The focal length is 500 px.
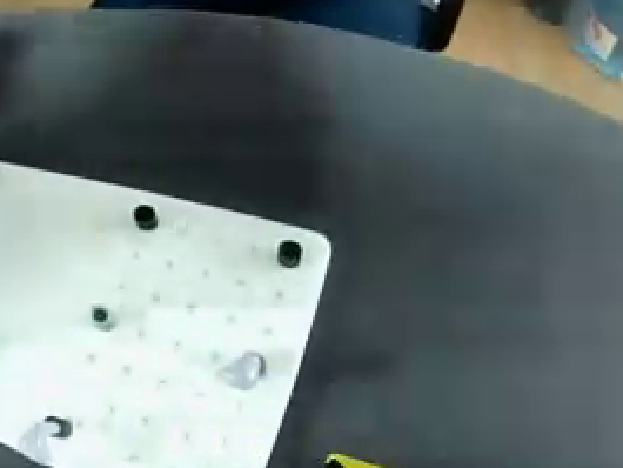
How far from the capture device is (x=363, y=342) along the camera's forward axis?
0.251 meters

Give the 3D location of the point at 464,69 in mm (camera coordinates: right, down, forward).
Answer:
(123, -125, 357)

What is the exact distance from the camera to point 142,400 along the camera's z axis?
21.8 centimetres

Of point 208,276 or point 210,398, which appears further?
point 208,276

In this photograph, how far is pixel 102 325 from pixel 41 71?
22.6 centimetres

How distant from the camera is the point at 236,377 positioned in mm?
226

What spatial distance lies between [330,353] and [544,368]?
0.127 metres

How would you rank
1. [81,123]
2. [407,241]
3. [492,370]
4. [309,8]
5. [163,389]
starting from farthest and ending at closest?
1. [309,8]
2. [81,123]
3. [407,241]
4. [492,370]
5. [163,389]

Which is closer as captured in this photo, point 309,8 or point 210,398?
point 210,398

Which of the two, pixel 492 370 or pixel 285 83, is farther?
pixel 285 83

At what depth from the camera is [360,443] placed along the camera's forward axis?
227 mm

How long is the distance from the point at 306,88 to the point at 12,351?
247mm

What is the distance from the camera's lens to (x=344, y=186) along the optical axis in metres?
0.294

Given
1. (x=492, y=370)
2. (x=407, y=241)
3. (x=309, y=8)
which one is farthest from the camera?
(x=309, y=8)

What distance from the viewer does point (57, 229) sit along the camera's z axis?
25.7 cm

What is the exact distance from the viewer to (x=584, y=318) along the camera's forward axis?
0.891 feet

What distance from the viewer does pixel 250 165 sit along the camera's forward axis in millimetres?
295

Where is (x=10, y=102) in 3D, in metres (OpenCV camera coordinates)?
(-0.215, -0.106, 0.313)

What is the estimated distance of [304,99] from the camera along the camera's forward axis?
32.5 centimetres

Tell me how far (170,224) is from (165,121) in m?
0.083

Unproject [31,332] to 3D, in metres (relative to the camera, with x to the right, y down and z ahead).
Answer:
(-0.145, 0.051, 0.227)

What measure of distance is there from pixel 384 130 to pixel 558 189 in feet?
0.420

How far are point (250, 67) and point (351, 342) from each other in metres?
0.201
